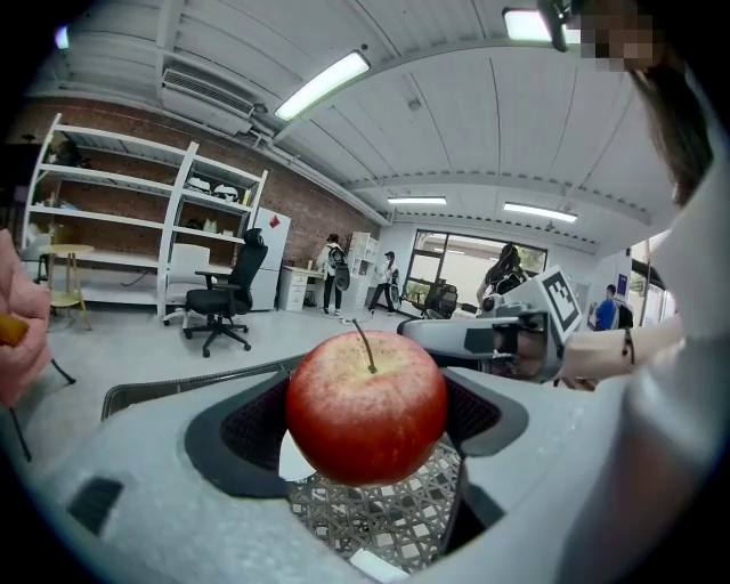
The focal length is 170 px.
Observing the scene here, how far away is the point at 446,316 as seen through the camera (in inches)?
151.97

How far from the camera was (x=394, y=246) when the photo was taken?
532.7 cm

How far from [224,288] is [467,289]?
4.945m

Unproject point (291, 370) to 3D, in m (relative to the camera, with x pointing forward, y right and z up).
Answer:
(0.473, -0.227, -0.250)

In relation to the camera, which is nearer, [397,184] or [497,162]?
[497,162]

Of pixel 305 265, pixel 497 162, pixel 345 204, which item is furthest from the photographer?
pixel 345 204

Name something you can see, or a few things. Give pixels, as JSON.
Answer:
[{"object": "apple", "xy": [367, 406]}]

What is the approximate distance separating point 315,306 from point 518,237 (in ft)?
17.197

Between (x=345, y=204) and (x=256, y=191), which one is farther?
(x=345, y=204)

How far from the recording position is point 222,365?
109.8 centimetres

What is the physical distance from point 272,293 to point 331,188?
245.1cm

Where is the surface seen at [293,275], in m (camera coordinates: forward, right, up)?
(2.766, -1.213, 0.211)

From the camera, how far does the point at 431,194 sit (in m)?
3.378

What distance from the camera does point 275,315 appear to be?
2495mm

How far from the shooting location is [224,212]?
6.703 ft

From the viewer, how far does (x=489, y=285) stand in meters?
1.461

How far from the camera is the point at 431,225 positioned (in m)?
4.743

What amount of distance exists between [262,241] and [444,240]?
4.605 m
